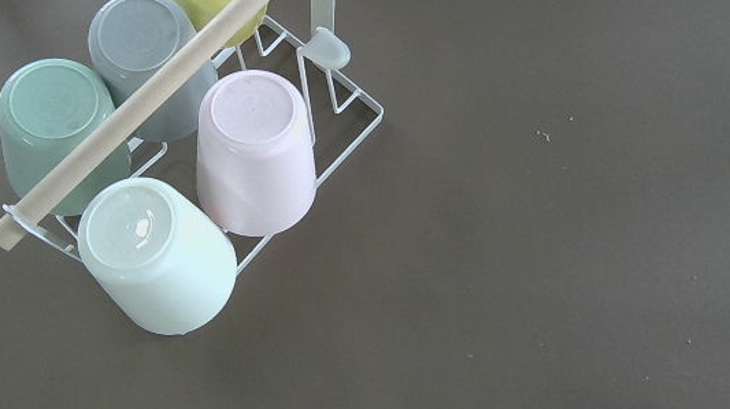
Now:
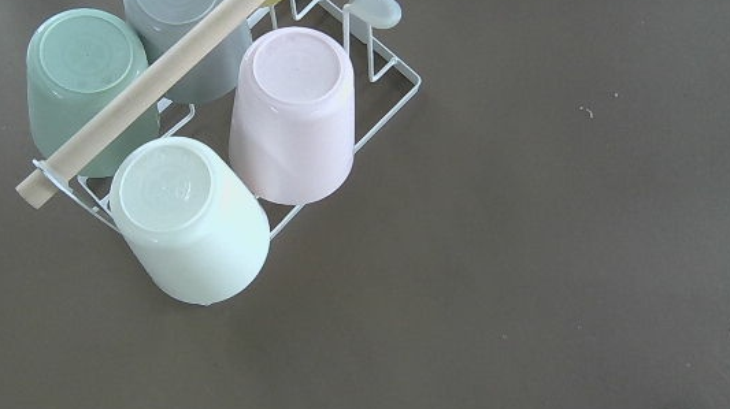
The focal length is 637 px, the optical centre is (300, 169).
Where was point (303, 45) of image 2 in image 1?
[258, 88]
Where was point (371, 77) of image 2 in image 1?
[336, 109]
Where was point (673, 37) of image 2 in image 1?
[624, 62]
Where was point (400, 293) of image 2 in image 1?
[368, 316]
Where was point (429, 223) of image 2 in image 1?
[395, 248]
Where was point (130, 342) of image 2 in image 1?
[109, 372]
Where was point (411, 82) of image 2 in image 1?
[375, 112]
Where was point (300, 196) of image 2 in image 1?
[265, 228]
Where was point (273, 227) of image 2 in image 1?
[241, 259]
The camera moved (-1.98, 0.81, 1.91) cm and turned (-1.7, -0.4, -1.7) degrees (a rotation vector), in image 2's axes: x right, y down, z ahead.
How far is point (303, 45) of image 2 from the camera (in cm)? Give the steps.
In image 1: (258, 88)
Lens distortion: small
Without the rotation = (258, 88) rotated by (1.7, 0.4, 1.7) degrees = (265, 68)
Shift in x = 265 - 303 = -38 px
Pixels from centre = 265 - 300 = -35 px
Depth = (focal length × move right - pixels from centre × move ahead) / shift = (637 × (-1.98) - (-35) × 1.91) / (-38) = (-1261.26 - (-66.85)) / (-38) = -1194.41 / (-38) = 31.4 cm
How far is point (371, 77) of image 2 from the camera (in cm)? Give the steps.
In image 1: (336, 109)
Lens distortion: small
Without the rotation = (336, 109) rotated by (1.7, 0.4, 1.7) degrees = (343, 91)
Shift in x = 343 - 371 = -28 px
Pixels from centre = 343 - 300 = 43 px
Depth = (focal length × move right - pixels from centre × move ahead) / shift = (637 × (-1.98) - 43 × 1.91) / (-28) = (-1261.26 - 82.13) / (-28) = -1343.39 / (-28) = 48.0 cm
